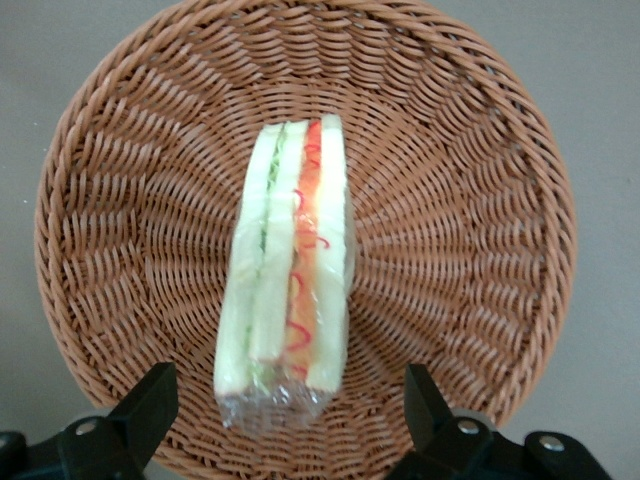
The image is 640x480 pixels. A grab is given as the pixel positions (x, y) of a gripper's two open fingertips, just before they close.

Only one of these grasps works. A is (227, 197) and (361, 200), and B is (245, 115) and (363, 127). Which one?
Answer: A

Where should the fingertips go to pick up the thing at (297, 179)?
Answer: [[204, 292], [371, 297]]

